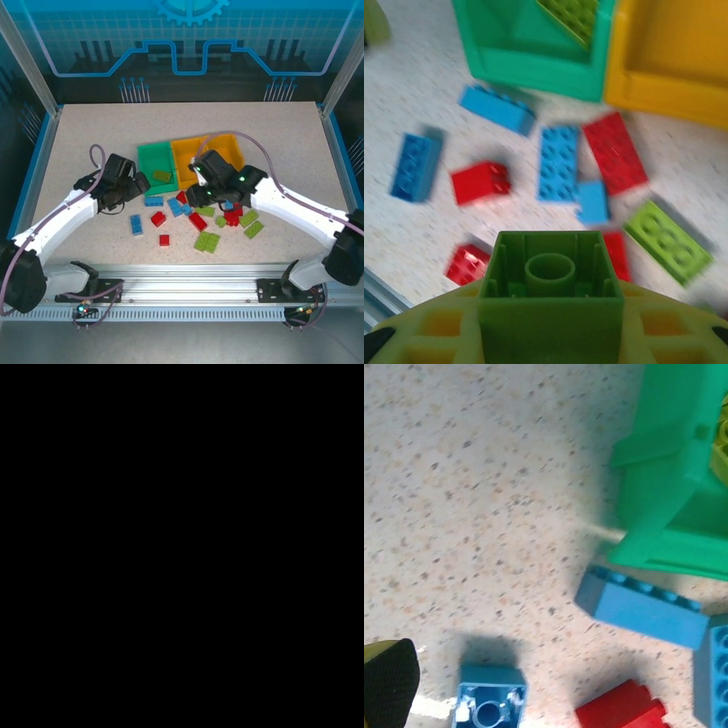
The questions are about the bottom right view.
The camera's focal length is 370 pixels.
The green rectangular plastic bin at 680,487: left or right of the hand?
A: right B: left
A
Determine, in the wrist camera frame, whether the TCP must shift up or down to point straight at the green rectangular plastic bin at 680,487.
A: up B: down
A
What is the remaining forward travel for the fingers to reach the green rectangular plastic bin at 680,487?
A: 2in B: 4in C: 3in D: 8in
C
